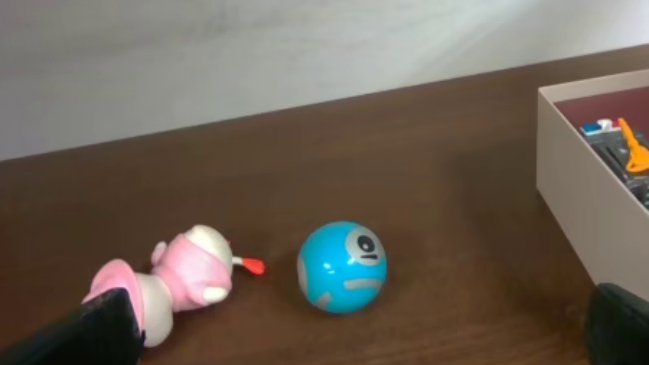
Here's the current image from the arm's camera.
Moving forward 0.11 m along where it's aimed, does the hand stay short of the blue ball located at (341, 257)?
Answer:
yes
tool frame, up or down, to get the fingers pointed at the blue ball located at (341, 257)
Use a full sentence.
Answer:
To aim directly at the blue ball located at (341, 257), the end effector must shift, in its own frame, down.
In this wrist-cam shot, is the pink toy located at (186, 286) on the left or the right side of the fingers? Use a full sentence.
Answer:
With the gripper as reference, the pink toy located at (186, 286) sits to the left.
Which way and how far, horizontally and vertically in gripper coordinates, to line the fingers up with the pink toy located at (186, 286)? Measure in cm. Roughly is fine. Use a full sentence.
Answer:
To center the pink toy located at (186, 286) on the tool axis, the gripper moves 12 cm to the left and 16 cm down.
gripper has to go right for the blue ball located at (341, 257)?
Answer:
no
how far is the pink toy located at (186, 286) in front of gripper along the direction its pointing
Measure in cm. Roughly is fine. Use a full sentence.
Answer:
For the fingertips to be even with the pink toy located at (186, 286), the arm must advance 17 cm.
